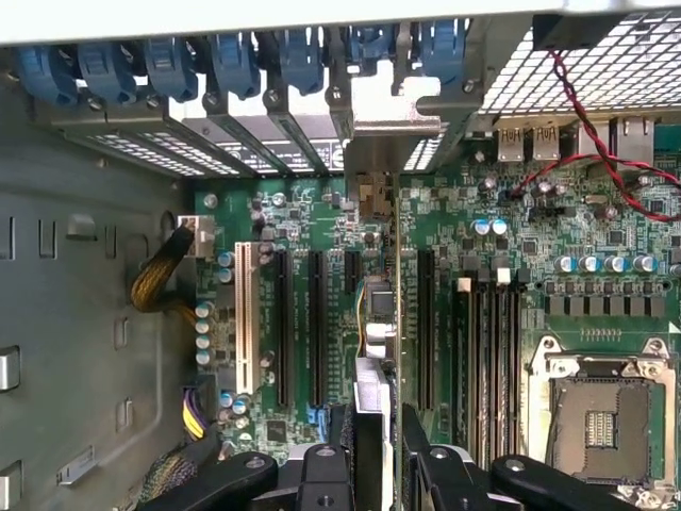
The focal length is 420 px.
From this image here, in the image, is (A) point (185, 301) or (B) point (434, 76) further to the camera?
(A) point (185, 301)

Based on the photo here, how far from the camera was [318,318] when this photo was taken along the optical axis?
0.239 metres

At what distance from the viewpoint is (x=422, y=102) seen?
0.130 m

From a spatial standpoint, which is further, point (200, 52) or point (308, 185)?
point (308, 185)

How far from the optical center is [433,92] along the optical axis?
12.9 centimetres

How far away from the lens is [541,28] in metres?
0.105

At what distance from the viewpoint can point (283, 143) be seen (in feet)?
0.583

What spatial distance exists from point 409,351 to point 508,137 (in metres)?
0.128

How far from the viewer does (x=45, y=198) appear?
0.492ft

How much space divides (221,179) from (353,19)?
0.176m

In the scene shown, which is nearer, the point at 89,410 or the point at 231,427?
the point at 89,410

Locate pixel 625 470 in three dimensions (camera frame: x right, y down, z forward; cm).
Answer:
(15.7, 11.5, 22.7)

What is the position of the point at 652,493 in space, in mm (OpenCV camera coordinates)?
(170, 127, 226)

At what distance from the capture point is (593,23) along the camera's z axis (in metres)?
0.096

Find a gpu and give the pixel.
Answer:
(392, 267)

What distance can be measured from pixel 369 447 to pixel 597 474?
0.185 meters

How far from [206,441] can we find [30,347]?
0.291ft

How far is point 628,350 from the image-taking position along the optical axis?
0.749ft
